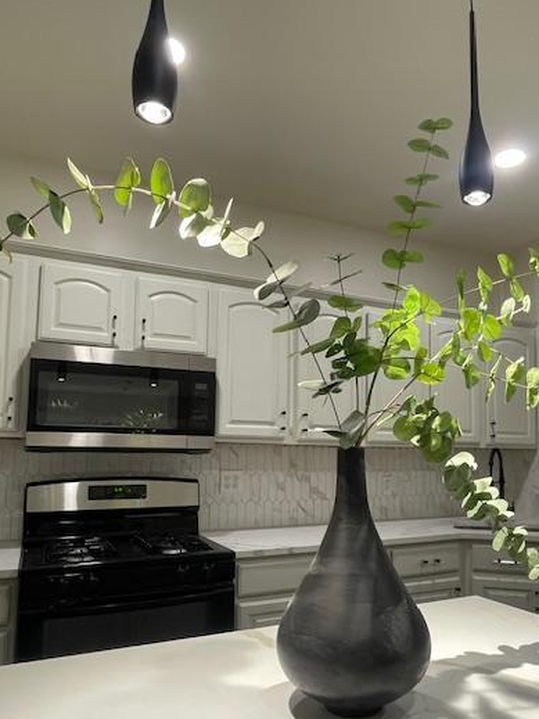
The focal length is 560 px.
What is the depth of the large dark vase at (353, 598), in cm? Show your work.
Opposite edges: (337, 450), (421, 680)
Physical span ≈ 32.7 cm
Span in pixels = sqrt((421 - 337)^2 + (680 - 450)^2) = 245 px
Depth = focal length * physical span / span in pixels = 560 * 32.7 / 245 = 74.7 cm
